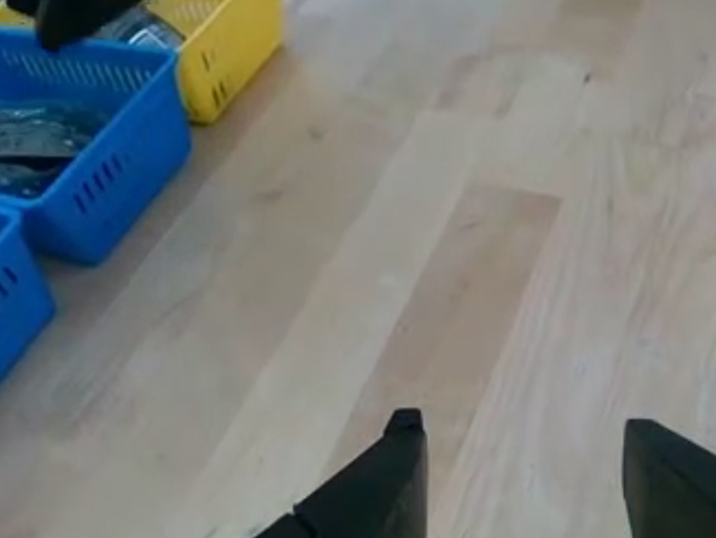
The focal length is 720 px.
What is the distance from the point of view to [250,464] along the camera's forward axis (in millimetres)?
281

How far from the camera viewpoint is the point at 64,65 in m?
0.424

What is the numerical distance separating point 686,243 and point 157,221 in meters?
0.264

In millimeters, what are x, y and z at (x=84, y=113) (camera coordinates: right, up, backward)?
(-146, 83, -416)

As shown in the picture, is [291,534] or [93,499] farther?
[93,499]

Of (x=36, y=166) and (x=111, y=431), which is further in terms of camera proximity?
(x=36, y=166)

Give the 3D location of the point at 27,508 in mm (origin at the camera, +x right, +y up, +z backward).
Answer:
(-130, -95, -294)

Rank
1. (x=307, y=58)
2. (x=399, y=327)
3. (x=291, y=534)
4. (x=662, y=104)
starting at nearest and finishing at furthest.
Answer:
(x=291, y=534) < (x=399, y=327) < (x=662, y=104) < (x=307, y=58)

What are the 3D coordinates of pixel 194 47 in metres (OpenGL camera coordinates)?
(-0.084, 0.116, -0.398)

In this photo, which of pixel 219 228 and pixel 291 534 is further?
pixel 219 228

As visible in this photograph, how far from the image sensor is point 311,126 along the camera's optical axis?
416 mm

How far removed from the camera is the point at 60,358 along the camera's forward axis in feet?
1.128

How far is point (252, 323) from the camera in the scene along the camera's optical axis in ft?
1.081

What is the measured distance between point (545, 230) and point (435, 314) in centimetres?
6.7

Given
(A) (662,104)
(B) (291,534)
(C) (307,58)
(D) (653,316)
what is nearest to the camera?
(B) (291,534)

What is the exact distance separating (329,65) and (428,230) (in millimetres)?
162

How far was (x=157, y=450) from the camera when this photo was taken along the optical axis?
29.6 centimetres

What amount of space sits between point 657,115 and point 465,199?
11.1 centimetres

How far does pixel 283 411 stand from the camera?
0.965ft

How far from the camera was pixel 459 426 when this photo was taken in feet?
0.884

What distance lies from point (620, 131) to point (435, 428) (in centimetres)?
18.8

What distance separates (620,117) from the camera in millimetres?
363

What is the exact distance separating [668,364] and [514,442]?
2.70 inches
